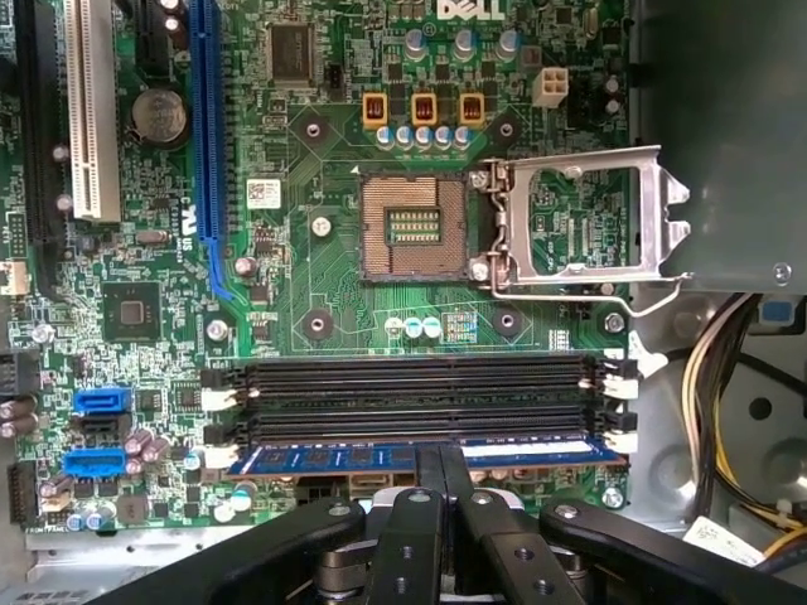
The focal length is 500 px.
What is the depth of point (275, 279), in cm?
19.5
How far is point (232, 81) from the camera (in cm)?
19.0
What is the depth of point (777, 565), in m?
0.166
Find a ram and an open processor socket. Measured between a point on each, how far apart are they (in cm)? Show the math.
Ram: at (390, 456), depth ≈ 18.1 cm
Open processor socket: at (412, 227), depth ≈ 19.5 cm
Gap across the image ≈ 8.6 cm
Depth gap = 19.5 - 18.1 = 1.4 cm
Distance = √(gap across the image² + depth gap²) = √(8.6² + 1.4²) = 8.7 cm
